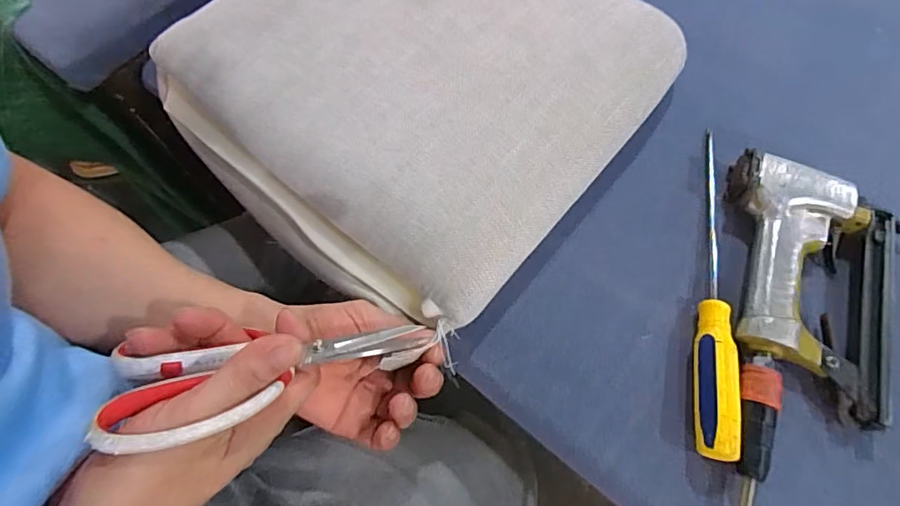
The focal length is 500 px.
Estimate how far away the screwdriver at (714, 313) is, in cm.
41.2
